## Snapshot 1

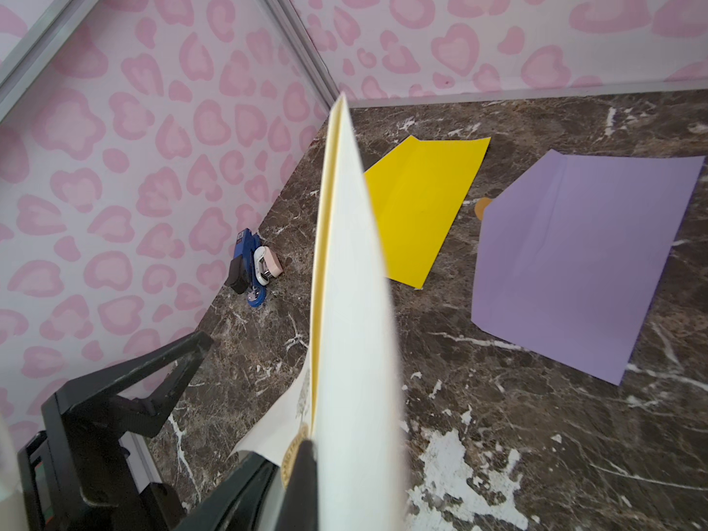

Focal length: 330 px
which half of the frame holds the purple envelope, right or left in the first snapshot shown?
Right.

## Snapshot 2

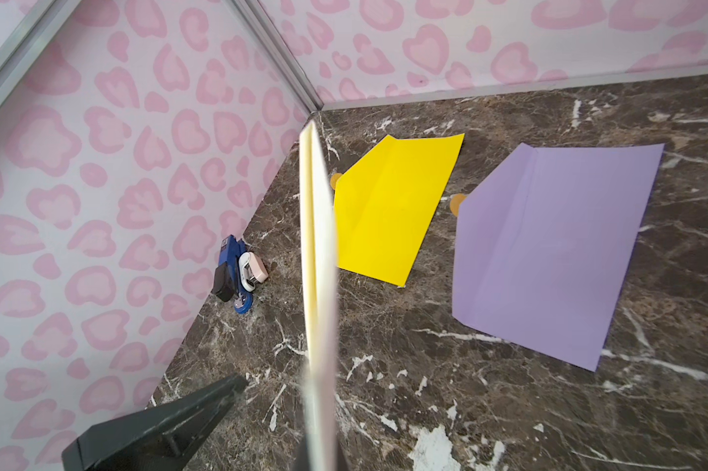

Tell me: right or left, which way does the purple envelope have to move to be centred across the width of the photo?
Left.

